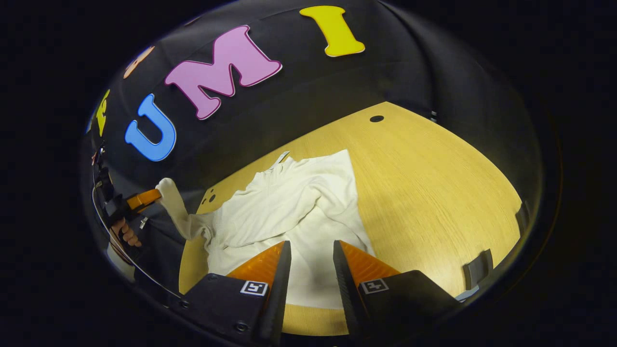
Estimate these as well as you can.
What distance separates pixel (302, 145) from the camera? Estimated at 23.9 inches.
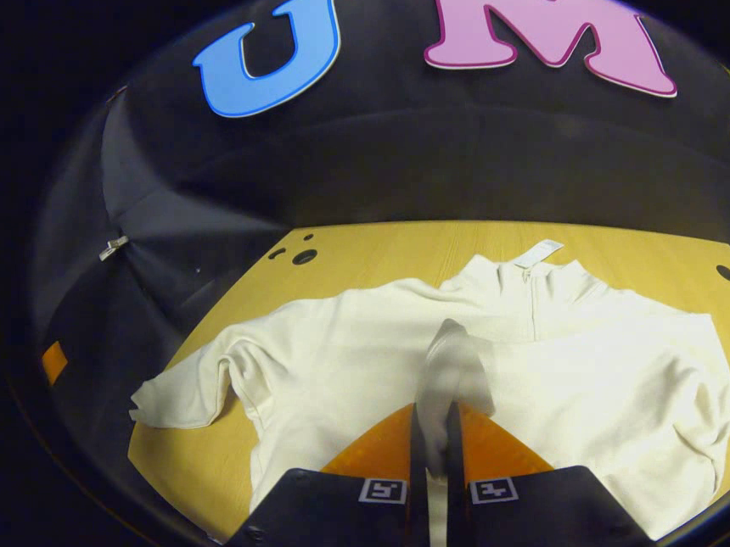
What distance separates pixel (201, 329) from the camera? Estimated at 18.2 inches.
